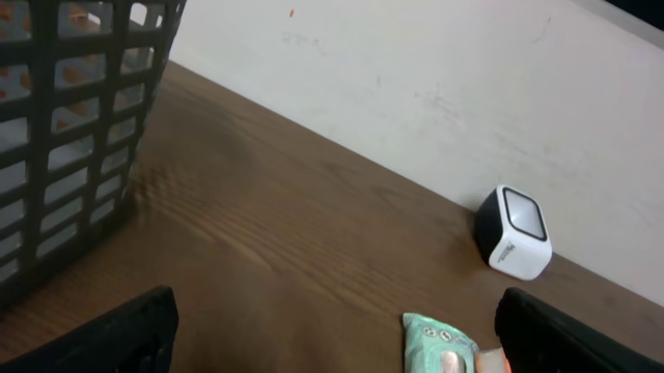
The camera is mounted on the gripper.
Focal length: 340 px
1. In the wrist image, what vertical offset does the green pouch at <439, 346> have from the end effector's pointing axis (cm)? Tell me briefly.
18.0 cm down in the wrist view.
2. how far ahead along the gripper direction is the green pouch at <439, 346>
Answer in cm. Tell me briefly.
Estimated 12.9 cm.
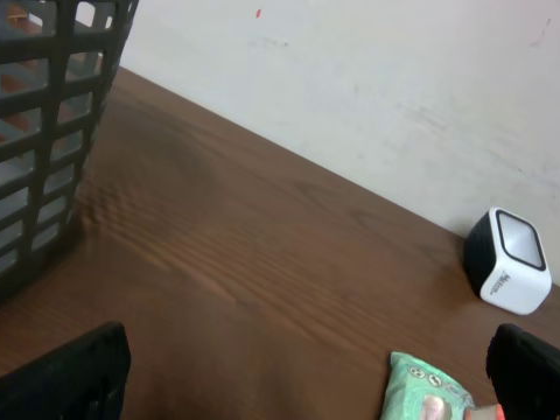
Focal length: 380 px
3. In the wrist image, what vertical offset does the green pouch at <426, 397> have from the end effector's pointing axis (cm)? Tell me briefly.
17.9 cm down in the wrist view.
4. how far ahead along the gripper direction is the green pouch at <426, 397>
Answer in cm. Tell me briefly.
Estimated 12.2 cm.
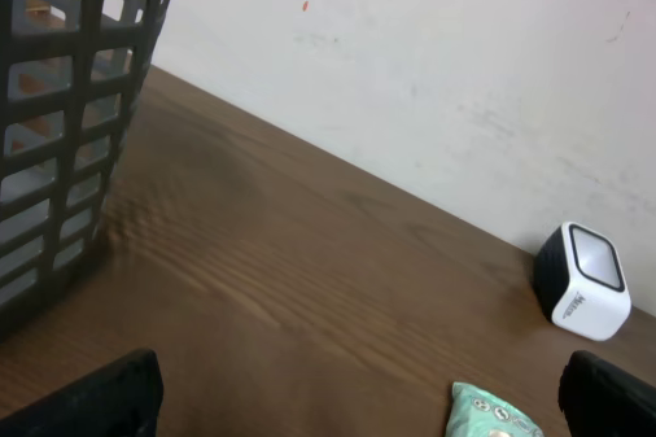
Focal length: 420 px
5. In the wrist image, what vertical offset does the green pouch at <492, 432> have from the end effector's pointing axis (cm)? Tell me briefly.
17.9 cm down in the wrist view.
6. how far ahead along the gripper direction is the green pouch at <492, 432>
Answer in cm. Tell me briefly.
Estimated 12.3 cm.
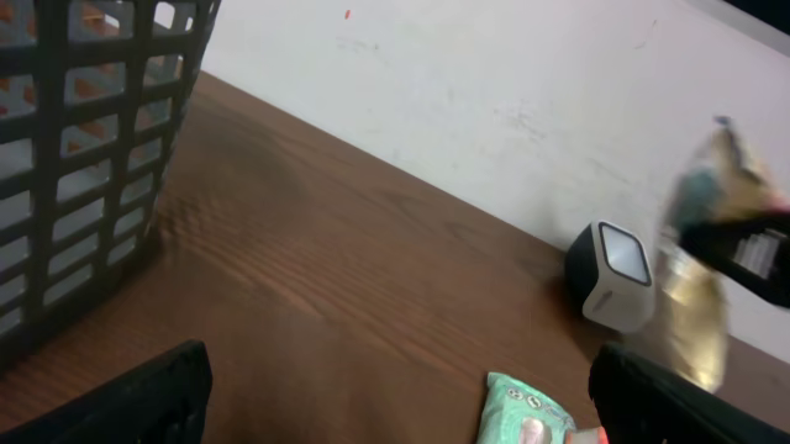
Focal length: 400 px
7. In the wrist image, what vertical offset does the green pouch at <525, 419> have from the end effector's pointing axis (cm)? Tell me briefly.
17.9 cm down in the wrist view.
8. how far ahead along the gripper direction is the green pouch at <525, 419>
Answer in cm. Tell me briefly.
Estimated 12.3 cm.
